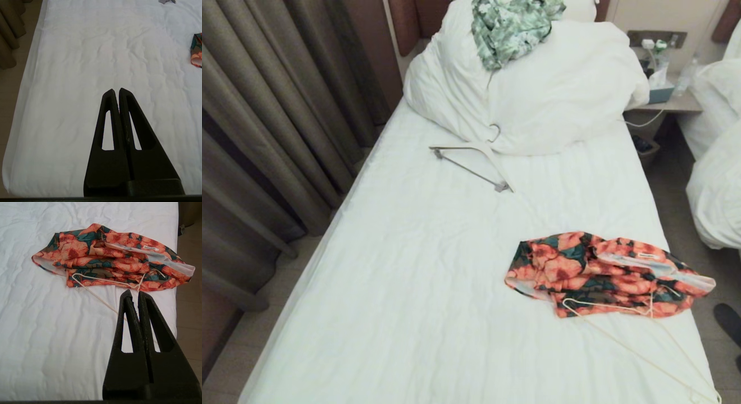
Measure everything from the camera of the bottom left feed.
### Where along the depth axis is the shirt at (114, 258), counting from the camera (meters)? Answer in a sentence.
The depth of the shirt at (114, 258) is 0.625 m.

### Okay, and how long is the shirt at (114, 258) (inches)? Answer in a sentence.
Judging from the image, the shirt at (114, 258) is about 21.2 in long.

